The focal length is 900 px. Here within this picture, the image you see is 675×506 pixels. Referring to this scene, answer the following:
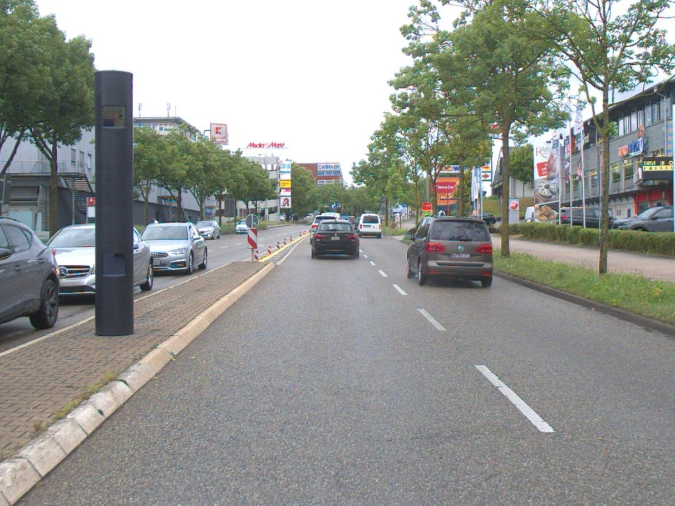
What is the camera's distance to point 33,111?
132 ft

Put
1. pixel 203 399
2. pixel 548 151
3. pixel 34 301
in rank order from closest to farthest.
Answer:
pixel 203 399 < pixel 34 301 < pixel 548 151

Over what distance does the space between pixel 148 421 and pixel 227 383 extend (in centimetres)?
168

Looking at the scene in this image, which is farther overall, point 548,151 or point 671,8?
point 548,151

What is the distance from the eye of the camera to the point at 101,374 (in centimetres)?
812

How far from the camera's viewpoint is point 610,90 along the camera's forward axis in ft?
69.5

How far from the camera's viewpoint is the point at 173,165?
233 ft

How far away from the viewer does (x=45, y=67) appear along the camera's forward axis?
39.8 meters

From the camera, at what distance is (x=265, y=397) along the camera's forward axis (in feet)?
26.0

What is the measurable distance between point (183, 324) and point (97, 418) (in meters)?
5.46

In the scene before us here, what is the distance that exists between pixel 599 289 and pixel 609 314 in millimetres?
2162

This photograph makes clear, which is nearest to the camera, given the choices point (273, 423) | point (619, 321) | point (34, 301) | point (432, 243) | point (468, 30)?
point (273, 423)

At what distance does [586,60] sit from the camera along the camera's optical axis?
750 inches

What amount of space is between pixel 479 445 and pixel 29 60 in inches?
1239

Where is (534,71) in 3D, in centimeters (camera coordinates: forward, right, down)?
(2784, 618, -541)

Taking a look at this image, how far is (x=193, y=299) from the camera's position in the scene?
1563 centimetres

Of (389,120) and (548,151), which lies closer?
(389,120)

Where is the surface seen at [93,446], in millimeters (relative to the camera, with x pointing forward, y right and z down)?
(6127, -1641, 1237)

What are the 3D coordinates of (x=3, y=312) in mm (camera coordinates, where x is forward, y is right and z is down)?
(10907, -4008, 673)

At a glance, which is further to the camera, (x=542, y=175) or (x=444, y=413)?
(x=542, y=175)

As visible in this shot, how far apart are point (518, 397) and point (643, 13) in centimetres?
1332

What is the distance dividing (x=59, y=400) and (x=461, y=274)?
14085mm

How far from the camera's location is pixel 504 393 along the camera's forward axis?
814 centimetres
